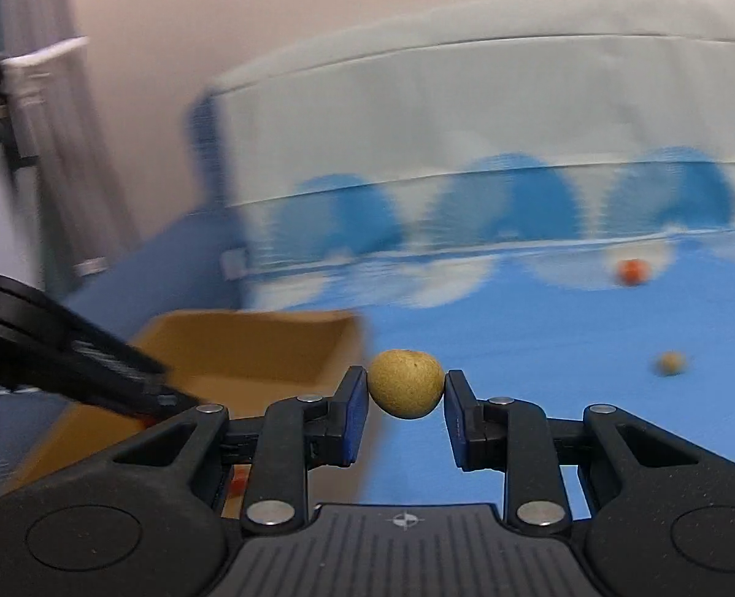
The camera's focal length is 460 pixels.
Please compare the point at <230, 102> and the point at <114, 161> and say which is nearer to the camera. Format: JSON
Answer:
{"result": "point at <230, 102>"}
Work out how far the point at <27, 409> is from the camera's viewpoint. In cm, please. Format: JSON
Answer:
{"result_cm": 40.5}
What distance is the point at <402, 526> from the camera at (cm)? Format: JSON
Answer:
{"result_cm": 5.7}
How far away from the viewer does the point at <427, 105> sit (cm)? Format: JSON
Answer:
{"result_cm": 70.3}
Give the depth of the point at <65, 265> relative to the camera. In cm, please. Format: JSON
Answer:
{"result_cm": 92.9}
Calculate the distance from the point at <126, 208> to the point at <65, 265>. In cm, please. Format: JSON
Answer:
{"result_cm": 29.5}
